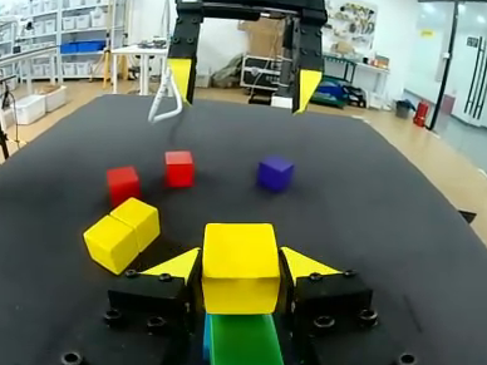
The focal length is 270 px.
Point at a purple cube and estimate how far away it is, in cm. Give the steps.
Location: (276, 169)
Endpoints: (258, 165), (290, 181)
Size in the image = sqrt((290 - 258)^2 + (181 - 165)^2) = 36 px
Physical size: about 4.2 cm
Distance from the camera = focal length * physical size / size in the image = 270 * 4.2 / 36 = 31.5 cm
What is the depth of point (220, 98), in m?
3.476
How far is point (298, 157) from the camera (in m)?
0.399
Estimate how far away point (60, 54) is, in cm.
344.8
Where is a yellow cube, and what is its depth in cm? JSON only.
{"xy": [112, 245], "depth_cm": 16.6}
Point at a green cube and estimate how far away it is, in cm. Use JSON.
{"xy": [246, 351], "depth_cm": 8.9}
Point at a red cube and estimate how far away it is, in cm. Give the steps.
Location: (180, 163)
Endpoints: (180, 152), (180, 187)
Size in the image = 187 - 152 = 35 px
Physical size: about 4.0 cm
Distance from the camera = focal length * physical size / size in the image = 270 * 4.0 / 35 = 30.9 cm
